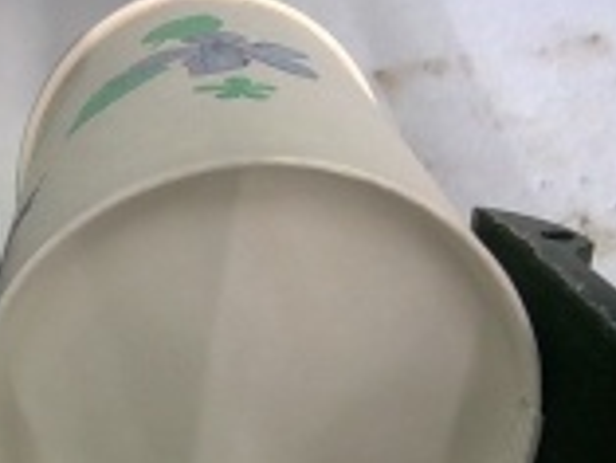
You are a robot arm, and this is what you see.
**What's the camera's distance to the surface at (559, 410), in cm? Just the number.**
8.8

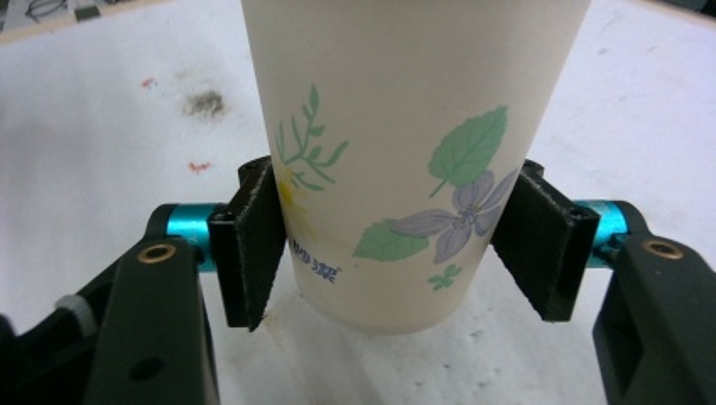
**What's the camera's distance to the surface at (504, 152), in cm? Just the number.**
6.7

